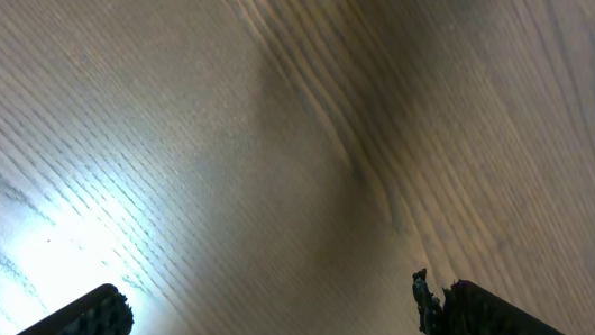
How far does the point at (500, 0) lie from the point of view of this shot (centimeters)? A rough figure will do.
approximately 30cm

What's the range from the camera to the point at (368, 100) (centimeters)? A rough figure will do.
approximately 29cm

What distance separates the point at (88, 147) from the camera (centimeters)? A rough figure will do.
approximately 24cm

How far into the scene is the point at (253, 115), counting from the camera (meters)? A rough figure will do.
approximately 0.27m

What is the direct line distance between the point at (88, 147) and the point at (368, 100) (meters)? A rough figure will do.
approximately 0.21m

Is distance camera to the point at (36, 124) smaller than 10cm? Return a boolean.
false

